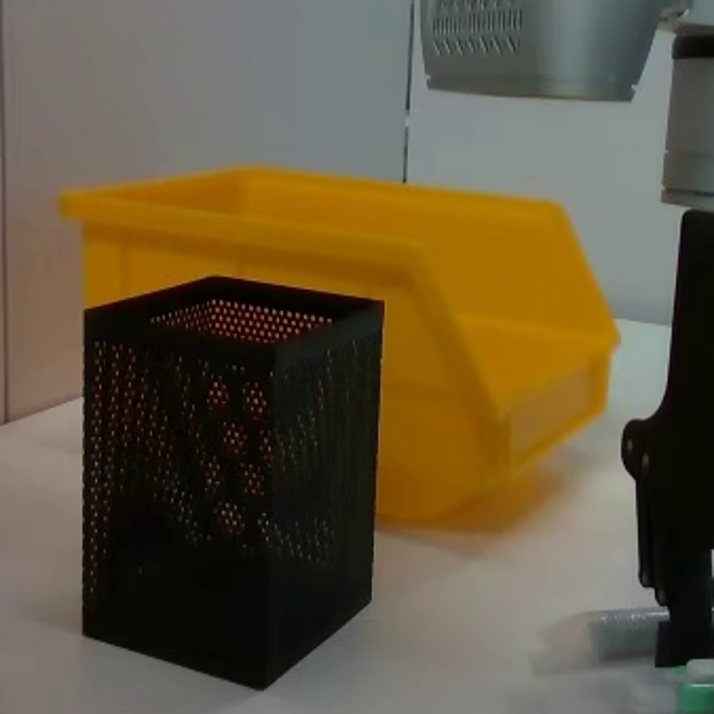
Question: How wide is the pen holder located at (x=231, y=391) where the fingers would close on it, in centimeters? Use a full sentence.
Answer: The width across the pen holder located at (x=231, y=391) works out to 9.6 centimeters.

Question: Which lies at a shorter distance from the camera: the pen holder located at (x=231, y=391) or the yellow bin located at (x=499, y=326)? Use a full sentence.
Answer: Between the pen holder located at (x=231, y=391) and the yellow bin located at (x=499, y=326), the lens is nearest to the pen holder.

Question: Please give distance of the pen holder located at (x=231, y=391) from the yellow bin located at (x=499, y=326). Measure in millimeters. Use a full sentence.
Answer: The 3D distance between the pen holder located at (x=231, y=391) and the yellow bin located at (x=499, y=326) comes to 249 millimeters.

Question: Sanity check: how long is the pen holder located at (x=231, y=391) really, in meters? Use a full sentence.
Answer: A ruler laid along the pen holder located at (x=231, y=391) would read about 0.136 meters.

